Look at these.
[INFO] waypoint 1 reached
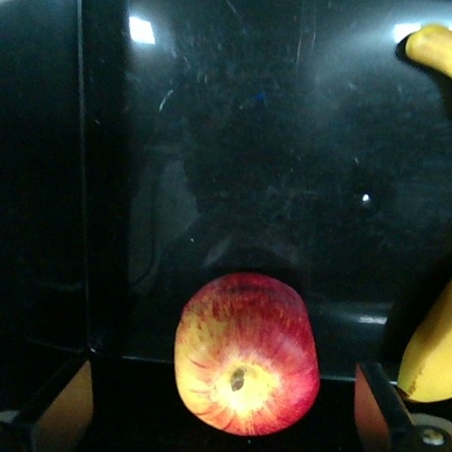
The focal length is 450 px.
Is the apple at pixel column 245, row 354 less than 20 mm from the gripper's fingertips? No
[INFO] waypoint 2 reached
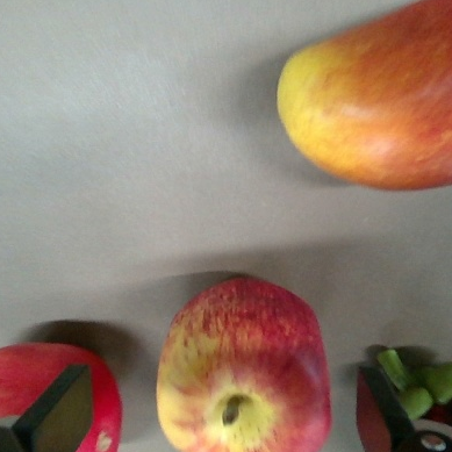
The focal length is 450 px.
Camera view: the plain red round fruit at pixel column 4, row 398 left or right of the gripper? left
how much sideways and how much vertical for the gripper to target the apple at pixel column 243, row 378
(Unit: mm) right 7; up 8
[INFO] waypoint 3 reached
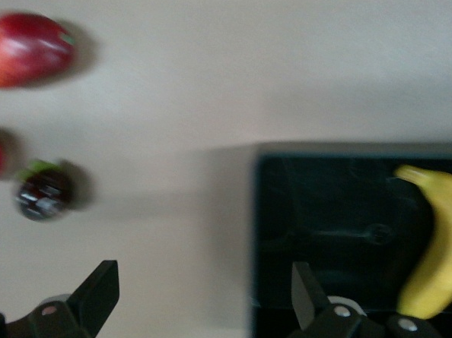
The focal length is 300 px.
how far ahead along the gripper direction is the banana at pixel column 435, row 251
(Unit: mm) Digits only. 168
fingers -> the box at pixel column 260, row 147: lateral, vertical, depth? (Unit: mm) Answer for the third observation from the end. right 15; up 94; forward 75
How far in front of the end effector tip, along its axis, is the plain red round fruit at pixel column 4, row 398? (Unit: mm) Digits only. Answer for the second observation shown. 13
